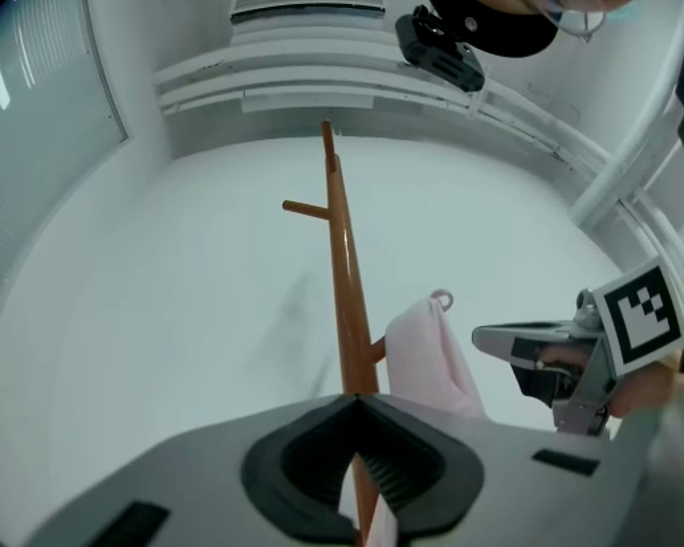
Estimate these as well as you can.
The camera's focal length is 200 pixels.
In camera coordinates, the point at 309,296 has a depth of 47.7 centimetres.
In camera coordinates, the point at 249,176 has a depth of 76.6 centimetres.
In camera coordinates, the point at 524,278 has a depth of 52.3 centimetres.
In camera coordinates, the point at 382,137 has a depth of 102.5 centimetres.
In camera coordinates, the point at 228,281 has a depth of 49.5 centimetres.
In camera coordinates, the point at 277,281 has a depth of 49.8 centimetres.
